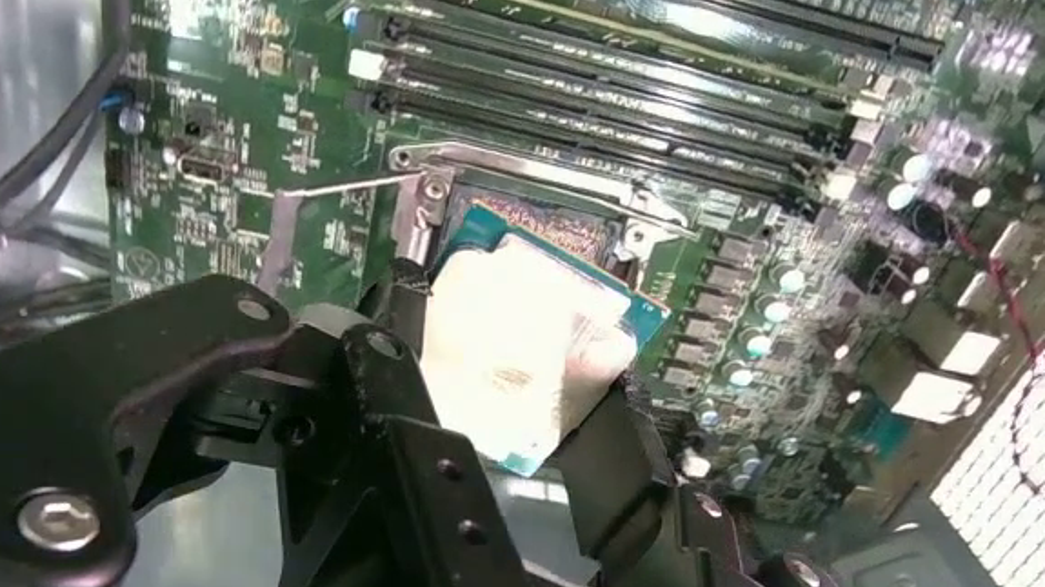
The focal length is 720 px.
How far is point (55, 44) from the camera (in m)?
0.231
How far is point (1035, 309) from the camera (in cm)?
23.1
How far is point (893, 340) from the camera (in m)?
0.260
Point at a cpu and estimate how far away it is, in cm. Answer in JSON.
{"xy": [524, 348], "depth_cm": 14.0}
